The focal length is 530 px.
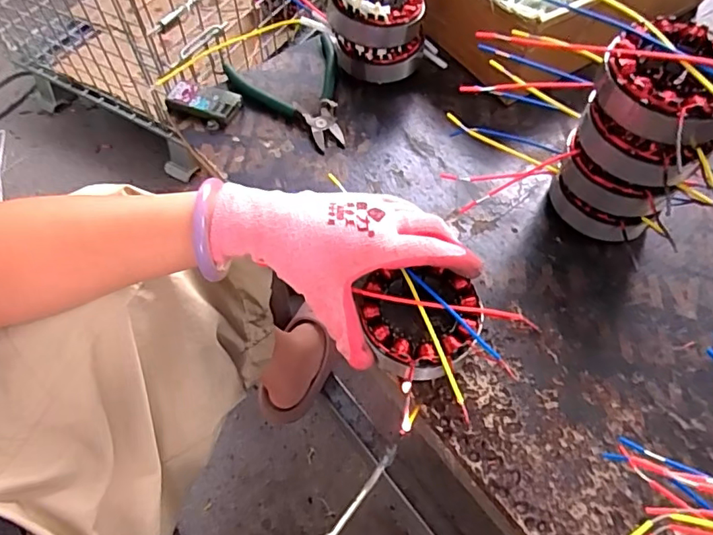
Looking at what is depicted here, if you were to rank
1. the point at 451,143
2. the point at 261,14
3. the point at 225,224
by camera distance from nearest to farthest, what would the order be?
the point at 225,224, the point at 451,143, the point at 261,14

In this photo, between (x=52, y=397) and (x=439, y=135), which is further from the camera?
(x=439, y=135)

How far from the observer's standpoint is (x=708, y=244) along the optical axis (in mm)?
440

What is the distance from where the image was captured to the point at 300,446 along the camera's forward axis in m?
0.898

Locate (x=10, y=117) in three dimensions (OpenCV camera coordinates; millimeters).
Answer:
(-869, -378, 1345)

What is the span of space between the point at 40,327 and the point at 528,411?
344mm

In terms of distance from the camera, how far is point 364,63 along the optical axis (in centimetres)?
50.6

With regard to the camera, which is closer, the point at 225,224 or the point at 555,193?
the point at 225,224

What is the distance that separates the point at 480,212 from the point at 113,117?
1196 millimetres

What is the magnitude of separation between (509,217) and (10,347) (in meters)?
0.392

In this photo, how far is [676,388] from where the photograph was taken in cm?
37.6

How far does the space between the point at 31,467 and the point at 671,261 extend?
510 millimetres

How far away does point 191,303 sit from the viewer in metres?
0.450

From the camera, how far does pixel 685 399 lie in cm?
37.2

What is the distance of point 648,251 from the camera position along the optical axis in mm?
434

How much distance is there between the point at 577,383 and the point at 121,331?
335 mm

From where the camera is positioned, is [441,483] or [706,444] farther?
[441,483]

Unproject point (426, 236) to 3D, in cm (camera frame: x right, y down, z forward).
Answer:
(4.8, -2.1, 35.8)

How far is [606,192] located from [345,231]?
0.643 feet

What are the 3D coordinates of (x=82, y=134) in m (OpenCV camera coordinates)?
(-0.684, -0.332, 1.332)

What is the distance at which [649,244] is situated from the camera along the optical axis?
43.6cm

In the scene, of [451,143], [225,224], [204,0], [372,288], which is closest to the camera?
[225,224]

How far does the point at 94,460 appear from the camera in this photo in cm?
40.5
